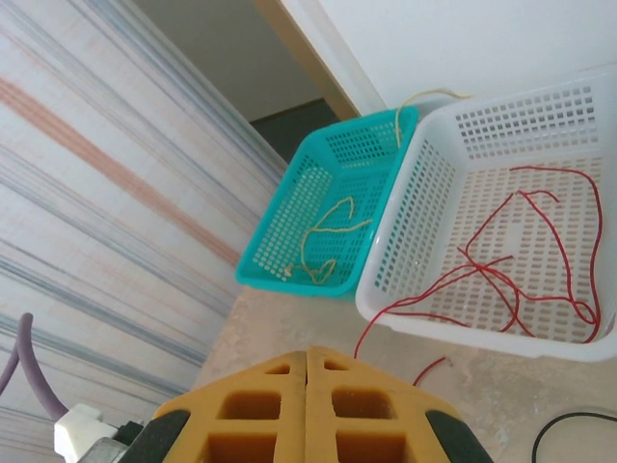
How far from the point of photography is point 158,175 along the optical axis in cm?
75.0

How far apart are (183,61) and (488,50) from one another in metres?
0.558

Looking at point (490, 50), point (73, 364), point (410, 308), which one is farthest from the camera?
point (73, 364)

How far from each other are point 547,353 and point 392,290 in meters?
0.200

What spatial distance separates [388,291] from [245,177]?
0.520m

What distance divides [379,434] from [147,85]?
80.6cm

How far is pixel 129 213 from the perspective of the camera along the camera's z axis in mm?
712

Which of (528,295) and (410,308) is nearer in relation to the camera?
(528,295)

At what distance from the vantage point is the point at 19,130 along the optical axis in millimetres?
595

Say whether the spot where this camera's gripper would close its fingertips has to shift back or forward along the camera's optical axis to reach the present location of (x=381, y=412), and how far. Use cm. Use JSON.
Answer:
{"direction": "back", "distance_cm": 2.3}

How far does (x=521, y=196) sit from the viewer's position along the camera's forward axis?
51.5 cm

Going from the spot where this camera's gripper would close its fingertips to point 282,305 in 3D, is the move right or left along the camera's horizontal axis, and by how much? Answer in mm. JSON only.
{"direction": "left", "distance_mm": 43}

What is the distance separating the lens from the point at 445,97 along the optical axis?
672 mm

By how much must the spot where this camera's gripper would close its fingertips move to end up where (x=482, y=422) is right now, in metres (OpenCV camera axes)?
(0.187, 0.171, 0.306)

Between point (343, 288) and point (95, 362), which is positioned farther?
point (95, 362)

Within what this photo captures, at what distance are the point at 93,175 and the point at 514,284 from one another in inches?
26.91

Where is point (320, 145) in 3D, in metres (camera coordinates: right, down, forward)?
(0.029, -0.170, 0.768)

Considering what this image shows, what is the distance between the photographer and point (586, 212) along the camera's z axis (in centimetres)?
44.9

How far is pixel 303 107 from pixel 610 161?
9.166 feet

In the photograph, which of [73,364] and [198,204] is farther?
[198,204]

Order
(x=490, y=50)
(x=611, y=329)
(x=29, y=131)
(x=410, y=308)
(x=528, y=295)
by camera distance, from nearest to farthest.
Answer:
(x=611, y=329), (x=528, y=295), (x=410, y=308), (x=490, y=50), (x=29, y=131)

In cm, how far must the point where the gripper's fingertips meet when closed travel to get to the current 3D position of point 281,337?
58.1

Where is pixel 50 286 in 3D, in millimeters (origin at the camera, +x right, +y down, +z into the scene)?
(-423, 95, 623)

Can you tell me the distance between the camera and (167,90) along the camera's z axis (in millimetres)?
759

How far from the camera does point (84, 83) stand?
2.155ft

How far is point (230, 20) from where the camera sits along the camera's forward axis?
2544mm

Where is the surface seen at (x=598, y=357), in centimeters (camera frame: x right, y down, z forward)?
(22.3, 9.8, 28.8)
